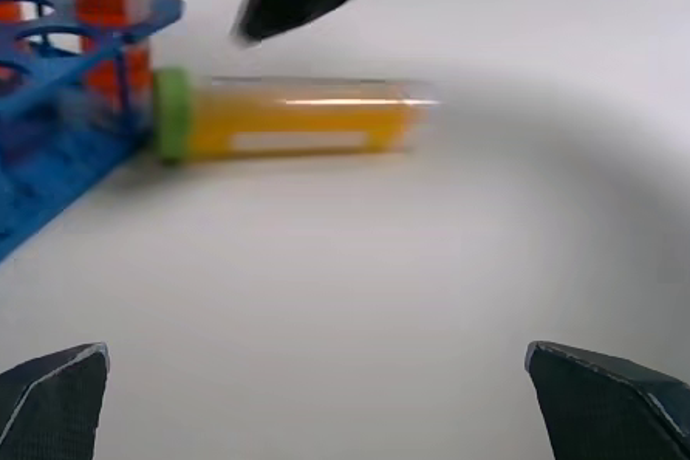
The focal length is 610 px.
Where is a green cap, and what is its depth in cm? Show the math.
Location: (170, 87)
Edges: (172, 67), (172, 161)
Size in pixels = 161 - 67 = 94 px
Physical size ~ 3.4 cm
Depth = focal length * physical size / size in pixels = 610 * 3.4 / 94 = 22.1 cm
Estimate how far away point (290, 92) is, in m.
0.236
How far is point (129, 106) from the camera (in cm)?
23.6
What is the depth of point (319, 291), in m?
0.197
